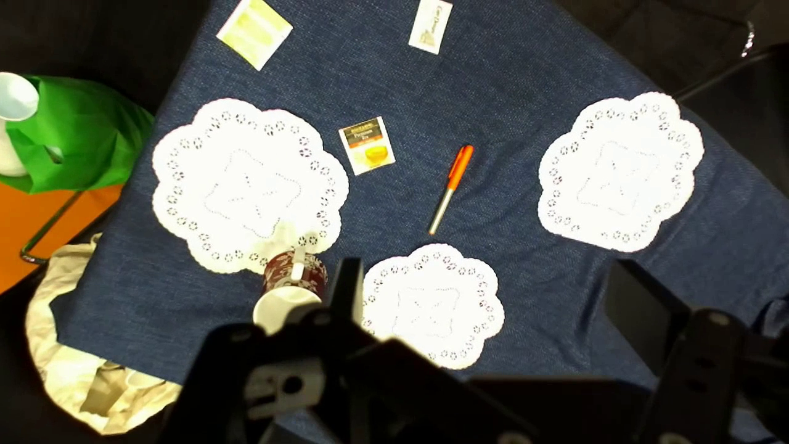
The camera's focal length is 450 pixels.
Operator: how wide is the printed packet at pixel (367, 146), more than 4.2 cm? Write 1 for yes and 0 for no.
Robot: 1
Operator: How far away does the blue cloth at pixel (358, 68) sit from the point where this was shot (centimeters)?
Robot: 54.6 cm
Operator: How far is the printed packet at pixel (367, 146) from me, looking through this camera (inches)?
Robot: 23.1 in
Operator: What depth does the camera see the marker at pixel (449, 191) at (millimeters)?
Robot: 630 mm
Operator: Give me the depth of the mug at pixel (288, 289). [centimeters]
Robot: 56.5 cm
